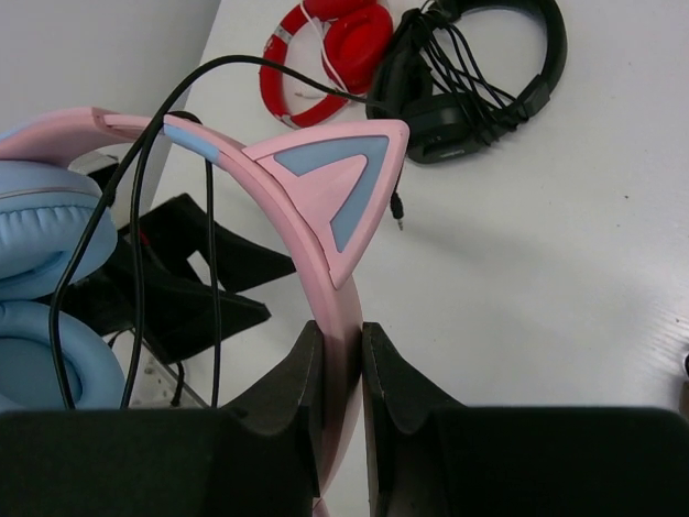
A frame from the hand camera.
depth to the surface at (x=83, y=127): 0.150 metres
measured distance the surface at (x=409, y=55) to the surface at (x=623, y=103): 0.192 metres
farthest of the surface at (x=665, y=105) and the surface at (x=269, y=144): The surface at (x=665, y=105)
sensor-to-surface at (x=409, y=55) distance: 0.415 metres
the surface at (x=623, y=103) range from camera: 0.357 metres
the surface at (x=457, y=391) camera depth: 0.407 metres
3D dist the surface at (x=665, y=105) to the surface at (x=426, y=259): 0.236 metres
the surface at (x=426, y=259) distance from viewpoint: 0.441 metres
